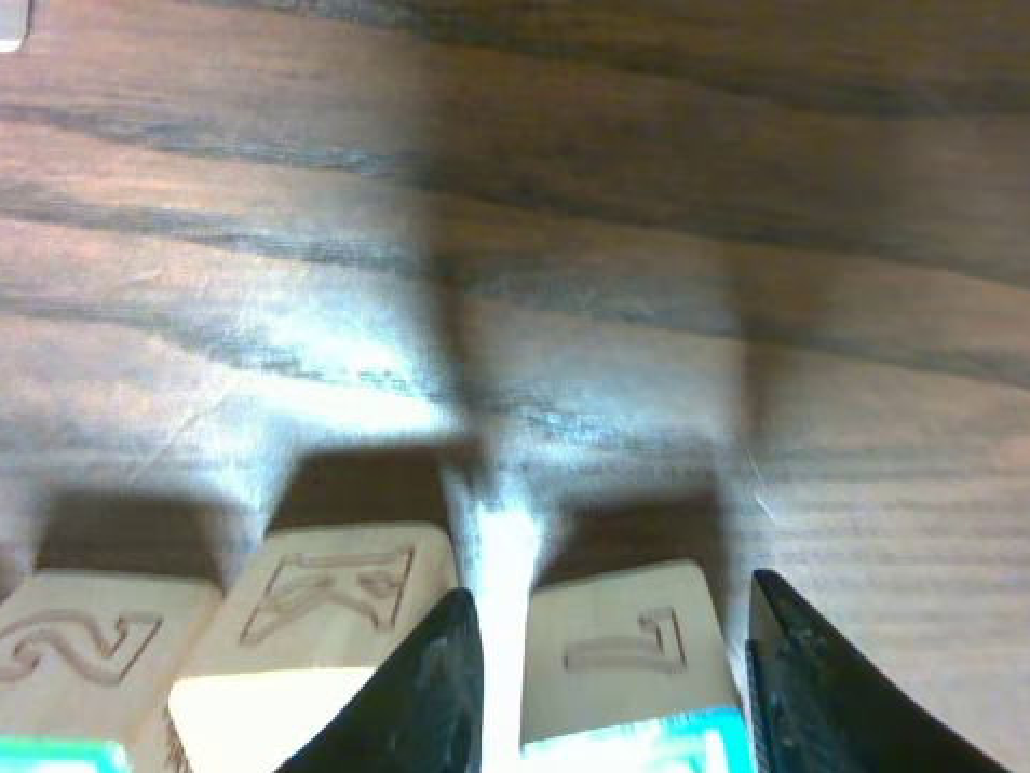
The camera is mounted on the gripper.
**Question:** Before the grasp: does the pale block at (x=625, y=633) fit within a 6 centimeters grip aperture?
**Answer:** yes

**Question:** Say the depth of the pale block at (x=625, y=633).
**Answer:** around 10.2 centimeters

